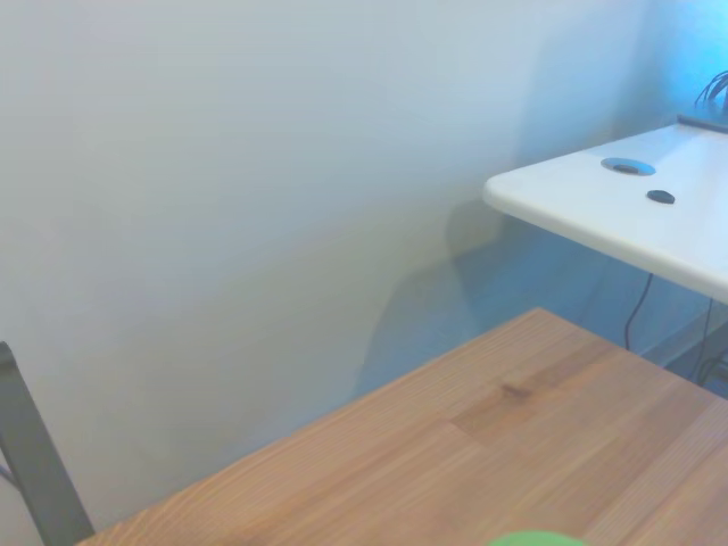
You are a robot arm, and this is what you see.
[request] Depth of the white desk @ 636,216 from the viewer?
[reply] roughly 80.2 centimeters
[request] I need to know if pixel 91,196 is closer than 30 centimeters to the camera. Write 1 for yes and 0 for no.
[reply] 0
[request] How far back from the lens is pixel 29,158?
[reply] roughly 56.7 centimeters
[request] If you stretched a string from pixel 300,221 straight to the white desk @ 636,216, how long would it be?
[reply] roughly 38.2 centimeters
[request] At what distance from the camera does pixel 120,340 appear?
[reply] roughly 69.5 centimeters
[request] how far apart pixel 91,196 and pixel 246,497
[reply] roughly 33.9 centimeters
[request] Between pixel 246,497 and pixel 604,34, which is further from where the shot was taken?
[reply] pixel 604,34
